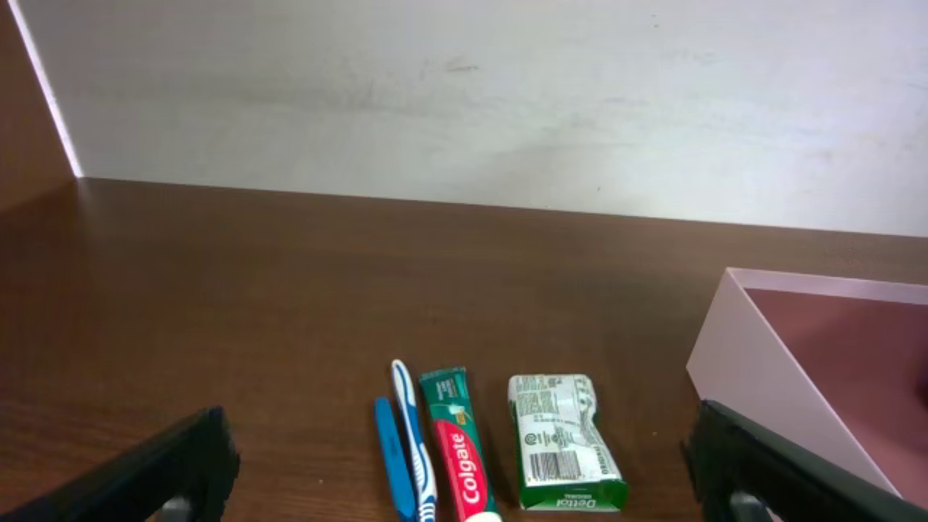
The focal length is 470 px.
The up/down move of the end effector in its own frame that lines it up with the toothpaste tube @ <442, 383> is 14.7 cm down.
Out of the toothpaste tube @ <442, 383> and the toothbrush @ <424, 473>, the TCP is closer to the toothbrush.
